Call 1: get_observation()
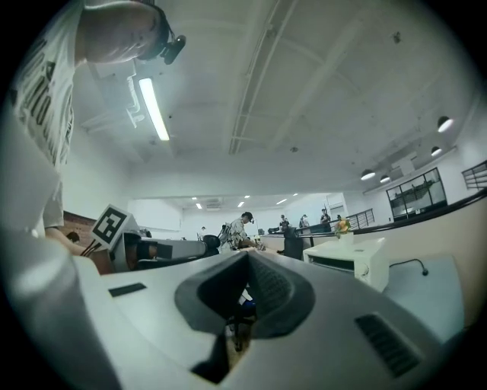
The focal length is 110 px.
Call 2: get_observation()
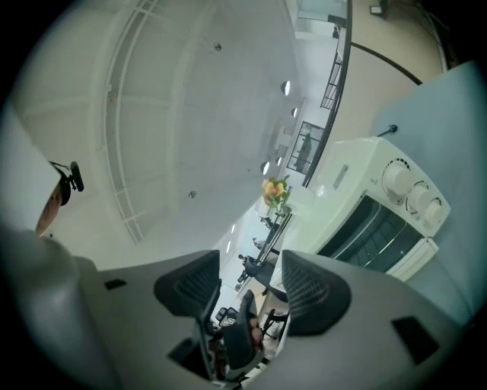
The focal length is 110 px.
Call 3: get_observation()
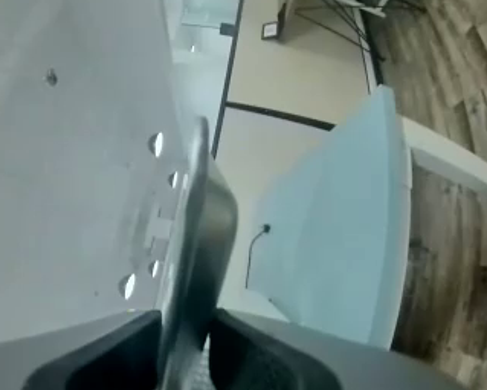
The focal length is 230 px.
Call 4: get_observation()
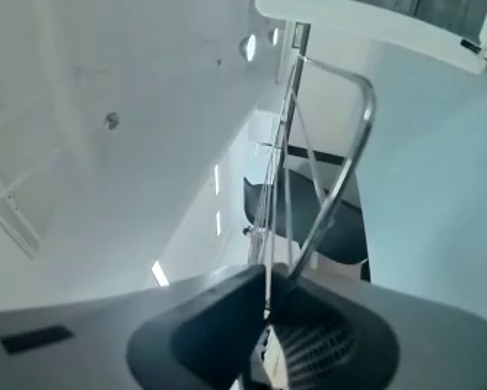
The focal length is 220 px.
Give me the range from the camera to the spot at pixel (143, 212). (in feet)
The spot at pixel (143, 212) is at a depth of 9 ft.
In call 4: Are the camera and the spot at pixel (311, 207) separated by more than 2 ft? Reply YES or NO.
YES
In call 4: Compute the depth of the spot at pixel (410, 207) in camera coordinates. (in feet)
Along the camera's viewing axis, the spot at pixel (410, 207) is 1 ft out.
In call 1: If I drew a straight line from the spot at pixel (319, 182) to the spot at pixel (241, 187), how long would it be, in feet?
The spot at pixel (241, 187) lies at a distance from the spot at pixel (319, 182) of about 10 ft.
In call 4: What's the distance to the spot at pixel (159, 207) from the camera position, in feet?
The distance from the camera to the spot at pixel (159, 207) is 9 ft.
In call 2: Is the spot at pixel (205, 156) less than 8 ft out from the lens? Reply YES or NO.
NO
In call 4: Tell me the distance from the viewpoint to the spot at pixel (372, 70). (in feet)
The distance from the camera to the spot at pixel (372, 70) is 2 ft.
